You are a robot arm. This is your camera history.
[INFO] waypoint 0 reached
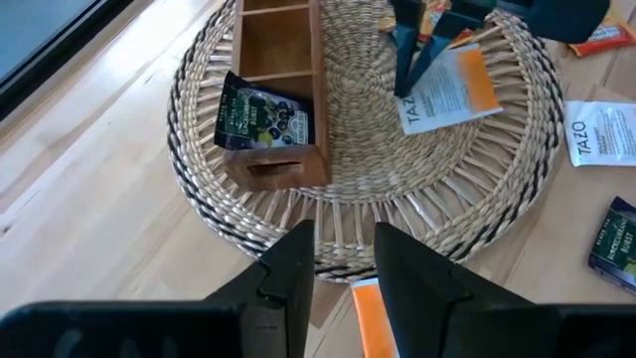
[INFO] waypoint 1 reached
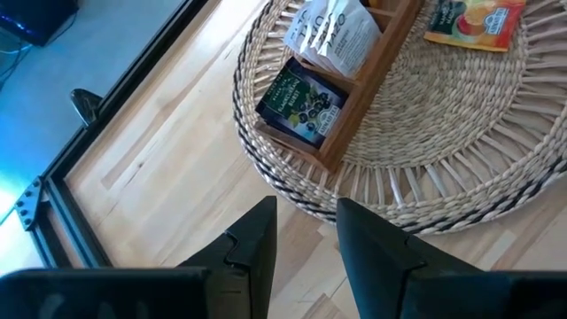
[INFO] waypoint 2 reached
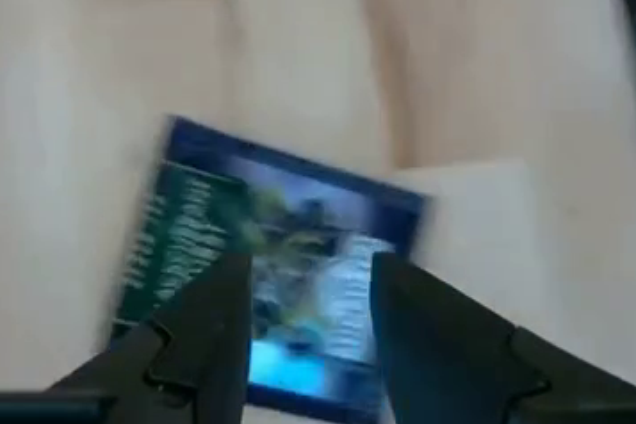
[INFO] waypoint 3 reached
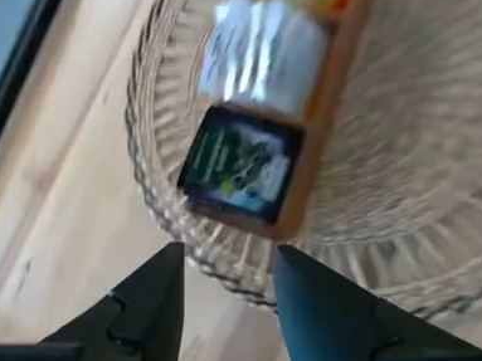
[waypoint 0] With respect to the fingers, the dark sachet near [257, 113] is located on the left.
